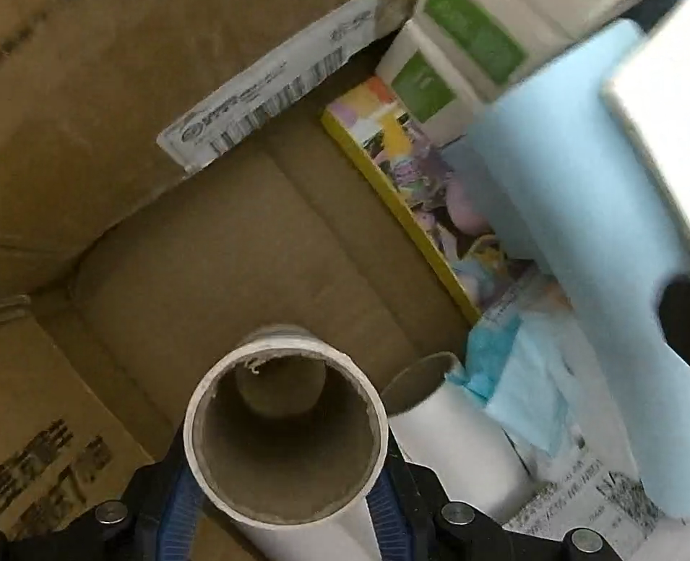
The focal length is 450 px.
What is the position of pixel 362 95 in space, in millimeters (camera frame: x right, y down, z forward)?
(9, -83, 187)

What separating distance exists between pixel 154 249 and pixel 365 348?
0.357ft

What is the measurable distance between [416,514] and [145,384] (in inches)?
6.25

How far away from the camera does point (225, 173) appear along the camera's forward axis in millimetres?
194

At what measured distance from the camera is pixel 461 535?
0.068m

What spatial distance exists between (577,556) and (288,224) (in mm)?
173

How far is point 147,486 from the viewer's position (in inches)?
3.12

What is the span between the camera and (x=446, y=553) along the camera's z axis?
2.66 inches

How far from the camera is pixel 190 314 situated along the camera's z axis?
0.194 meters

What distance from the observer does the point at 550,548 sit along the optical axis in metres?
0.069

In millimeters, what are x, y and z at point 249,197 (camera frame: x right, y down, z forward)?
(-43, -38, 197)

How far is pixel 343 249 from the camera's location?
0.678 feet

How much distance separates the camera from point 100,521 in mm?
64

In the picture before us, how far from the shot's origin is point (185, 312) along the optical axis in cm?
19.4

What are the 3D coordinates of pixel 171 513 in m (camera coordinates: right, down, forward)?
(-0.033, 0.045, 0.073)
